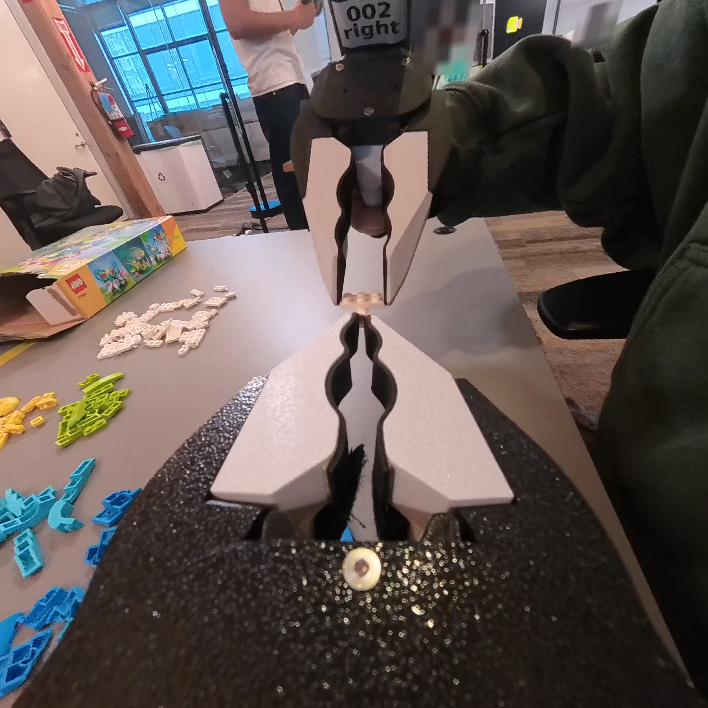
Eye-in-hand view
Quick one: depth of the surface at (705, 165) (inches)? 7 in
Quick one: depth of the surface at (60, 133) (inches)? 144 in
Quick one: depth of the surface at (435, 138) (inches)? 7 in
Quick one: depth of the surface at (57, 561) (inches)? 7 in
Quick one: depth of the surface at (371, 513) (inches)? 7 in
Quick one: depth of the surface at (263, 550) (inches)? 2 in
